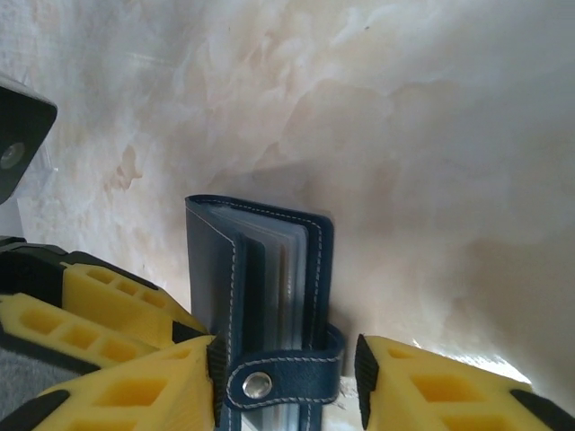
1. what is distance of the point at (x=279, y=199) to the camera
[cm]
It's 14.8 cm away.
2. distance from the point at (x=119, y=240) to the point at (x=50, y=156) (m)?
About 0.209 m apart.
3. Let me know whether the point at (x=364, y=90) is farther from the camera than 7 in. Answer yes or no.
No.
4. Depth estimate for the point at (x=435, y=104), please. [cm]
Approximately 9.8 cm.
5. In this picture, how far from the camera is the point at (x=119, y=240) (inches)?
The point at (x=119, y=240) sits about 11.3 in away.
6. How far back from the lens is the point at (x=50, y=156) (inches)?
About 16.2 in.
